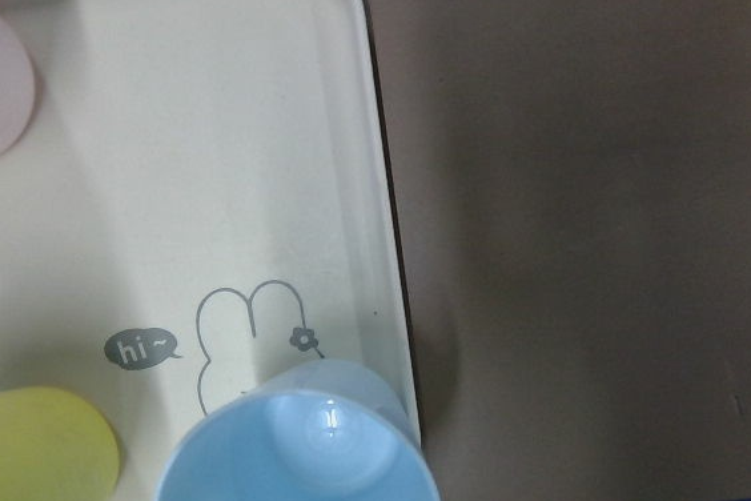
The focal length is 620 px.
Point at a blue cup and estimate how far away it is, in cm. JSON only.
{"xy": [314, 453], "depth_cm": 24.7}
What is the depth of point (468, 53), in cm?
22.7
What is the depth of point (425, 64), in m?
0.228
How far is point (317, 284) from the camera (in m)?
0.238
